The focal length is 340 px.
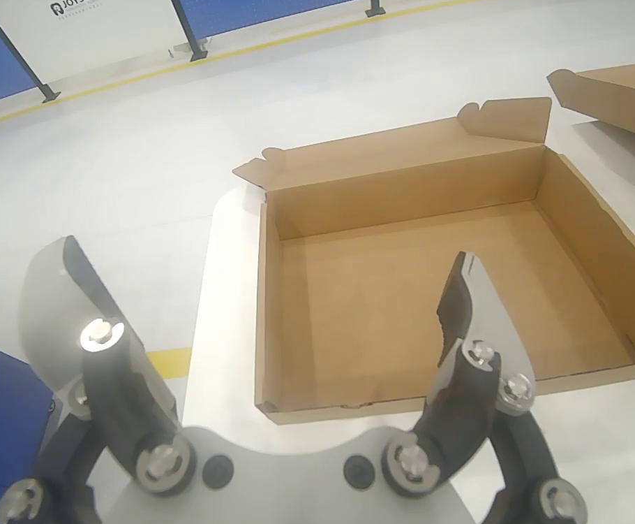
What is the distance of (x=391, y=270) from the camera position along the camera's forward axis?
0.372 m

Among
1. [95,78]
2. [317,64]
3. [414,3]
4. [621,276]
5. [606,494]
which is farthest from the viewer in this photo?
[95,78]

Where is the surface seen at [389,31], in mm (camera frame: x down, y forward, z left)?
(-1680, 2337, -534)

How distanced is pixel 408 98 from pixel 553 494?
2.027 metres

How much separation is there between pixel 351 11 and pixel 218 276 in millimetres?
3055

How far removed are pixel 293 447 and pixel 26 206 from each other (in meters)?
2.387

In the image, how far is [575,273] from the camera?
1.097 ft

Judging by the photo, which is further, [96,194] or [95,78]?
[95,78]

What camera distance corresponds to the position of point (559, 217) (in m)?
0.358

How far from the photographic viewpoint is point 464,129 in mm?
518

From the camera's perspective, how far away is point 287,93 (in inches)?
80.74

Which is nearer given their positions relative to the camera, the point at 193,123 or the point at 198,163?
the point at 198,163

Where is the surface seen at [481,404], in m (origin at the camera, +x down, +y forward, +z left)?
(0.032, 0.078, -0.036)

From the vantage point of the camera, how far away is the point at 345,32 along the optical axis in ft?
8.080

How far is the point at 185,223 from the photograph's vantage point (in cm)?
153.7

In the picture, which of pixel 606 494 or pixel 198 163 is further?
pixel 198 163

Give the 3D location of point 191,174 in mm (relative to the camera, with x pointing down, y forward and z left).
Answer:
(-477, 1748, 686)

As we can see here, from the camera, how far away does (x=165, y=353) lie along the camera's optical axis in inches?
46.78

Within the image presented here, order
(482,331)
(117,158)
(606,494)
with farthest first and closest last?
(117,158)
(606,494)
(482,331)

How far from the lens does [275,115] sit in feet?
6.316

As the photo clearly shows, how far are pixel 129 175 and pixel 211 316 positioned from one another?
185.7 cm

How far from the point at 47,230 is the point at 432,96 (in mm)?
2214

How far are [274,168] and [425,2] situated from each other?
116.22 inches
